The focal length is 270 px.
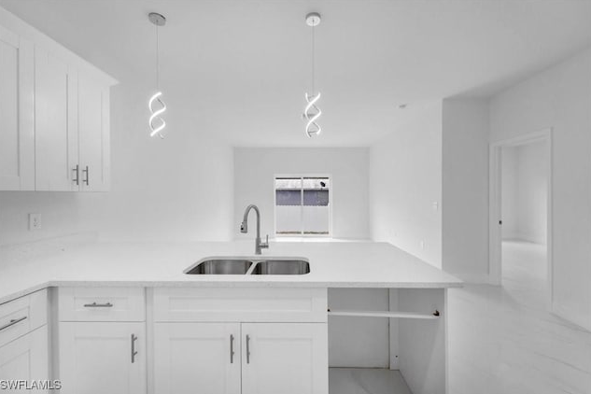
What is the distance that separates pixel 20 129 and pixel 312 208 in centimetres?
644

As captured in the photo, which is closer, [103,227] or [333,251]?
[333,251]

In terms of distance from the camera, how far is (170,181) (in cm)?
384

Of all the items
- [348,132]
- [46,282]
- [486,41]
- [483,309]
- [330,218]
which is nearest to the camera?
[46,282]

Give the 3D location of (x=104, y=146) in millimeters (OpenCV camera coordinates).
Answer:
(-1434, -381, 2044)

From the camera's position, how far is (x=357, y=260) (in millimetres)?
1758

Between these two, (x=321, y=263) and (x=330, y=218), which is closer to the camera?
(x=321, y=263)

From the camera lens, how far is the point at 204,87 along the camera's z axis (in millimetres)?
3228

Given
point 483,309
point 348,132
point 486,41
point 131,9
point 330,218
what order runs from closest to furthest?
point 131,9
point 486,41
point 483,309
point 348,132
point 330,218

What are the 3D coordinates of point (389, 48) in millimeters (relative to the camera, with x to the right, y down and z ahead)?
(812, -1281, 2349)

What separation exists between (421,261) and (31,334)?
6.88 feet

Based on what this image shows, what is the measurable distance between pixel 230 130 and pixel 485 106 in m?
4.26

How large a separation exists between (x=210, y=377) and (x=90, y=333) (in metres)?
0.64

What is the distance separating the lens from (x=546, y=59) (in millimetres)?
2691

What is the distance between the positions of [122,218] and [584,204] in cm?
453

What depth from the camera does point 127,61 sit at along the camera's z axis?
8.32ft

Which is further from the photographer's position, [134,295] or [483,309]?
[483,309]

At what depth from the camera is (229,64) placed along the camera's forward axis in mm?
2655

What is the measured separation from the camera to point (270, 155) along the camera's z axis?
7329mm

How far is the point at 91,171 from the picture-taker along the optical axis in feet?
6.35

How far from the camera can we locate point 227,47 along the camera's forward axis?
232 centimetres

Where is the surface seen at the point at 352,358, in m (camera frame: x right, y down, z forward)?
(0.40, 1.14, 1.92)

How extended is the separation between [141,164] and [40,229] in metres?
1.36
